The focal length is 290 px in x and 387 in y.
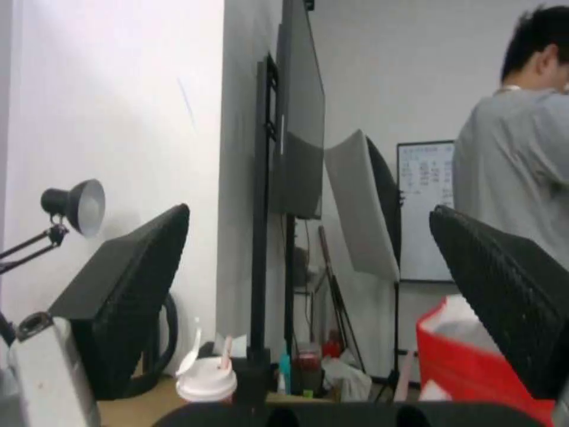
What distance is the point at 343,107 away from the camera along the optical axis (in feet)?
9.993

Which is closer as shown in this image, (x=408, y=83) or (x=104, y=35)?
(x=104, y=35)

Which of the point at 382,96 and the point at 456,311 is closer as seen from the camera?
the point at 456,311

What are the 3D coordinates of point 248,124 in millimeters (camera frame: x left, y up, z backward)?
(137, 242, -1065)

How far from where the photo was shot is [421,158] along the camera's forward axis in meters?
2.488

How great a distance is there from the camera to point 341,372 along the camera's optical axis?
2.030 m

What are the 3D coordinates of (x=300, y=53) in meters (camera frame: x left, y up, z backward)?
(-0.048, 0.381, -0.925)

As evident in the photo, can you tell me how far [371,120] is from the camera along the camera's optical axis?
2.962 meters

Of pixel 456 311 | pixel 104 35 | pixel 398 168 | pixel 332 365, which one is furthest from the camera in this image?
pixel 398 168

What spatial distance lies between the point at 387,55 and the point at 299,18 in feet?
7.873

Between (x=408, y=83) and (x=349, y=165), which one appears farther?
(x=408, y=83)

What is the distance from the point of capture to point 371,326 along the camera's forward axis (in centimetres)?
289.5

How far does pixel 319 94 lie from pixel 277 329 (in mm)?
862

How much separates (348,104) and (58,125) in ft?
8.431

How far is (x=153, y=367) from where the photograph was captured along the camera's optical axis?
82.3cm

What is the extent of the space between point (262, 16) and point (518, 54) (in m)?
1.040

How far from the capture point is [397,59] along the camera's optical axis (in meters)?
2.913

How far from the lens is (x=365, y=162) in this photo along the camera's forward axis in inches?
61.05

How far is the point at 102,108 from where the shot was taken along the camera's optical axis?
3.196 ft

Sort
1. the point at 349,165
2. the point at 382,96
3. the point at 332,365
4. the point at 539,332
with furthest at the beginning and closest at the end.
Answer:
1. the point at 382,96
2. the point at 332,365
3. the point at 349,165
4. the point at 539,332

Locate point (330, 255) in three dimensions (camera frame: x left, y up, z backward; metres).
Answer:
(-0.466, -0.341, -2.972)

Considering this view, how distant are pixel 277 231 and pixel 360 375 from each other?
3.774 feet

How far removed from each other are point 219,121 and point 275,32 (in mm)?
640
